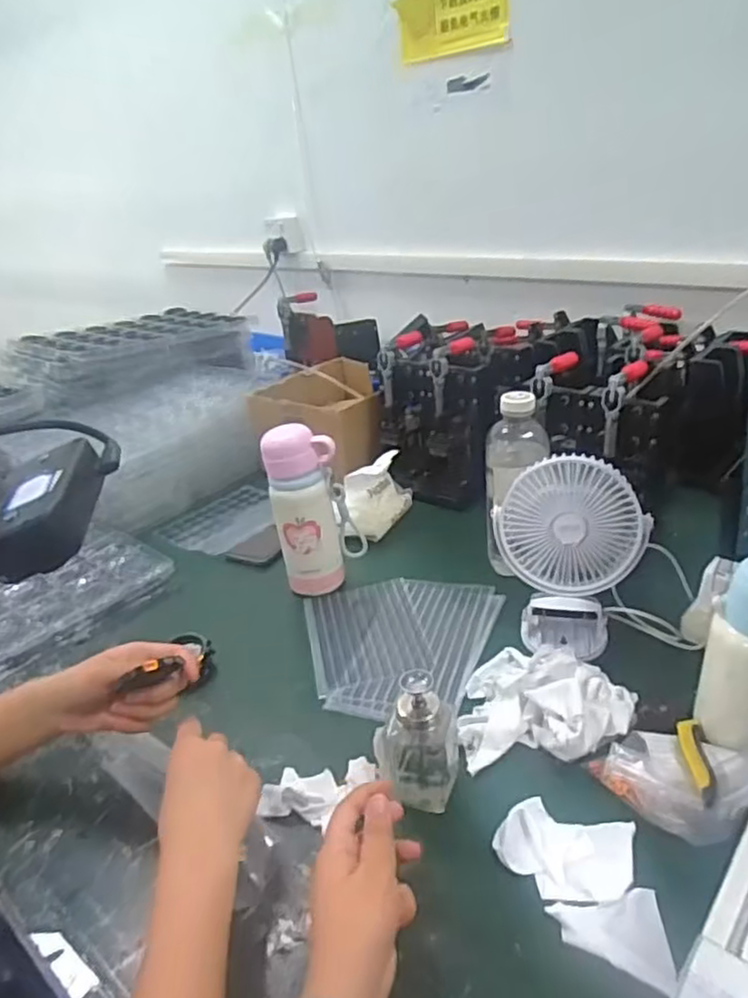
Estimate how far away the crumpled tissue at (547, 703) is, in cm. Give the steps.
Edges: (459, 717), (635, 717)
Actual size ≈ 16.9 cm
Apparent size = 635 - 459 = 176 px
Focal length ≈ 670 px
Distance from the camera = focal length · actual size / apparent size = 670 · 16.9 / 176 = 64.3 cm
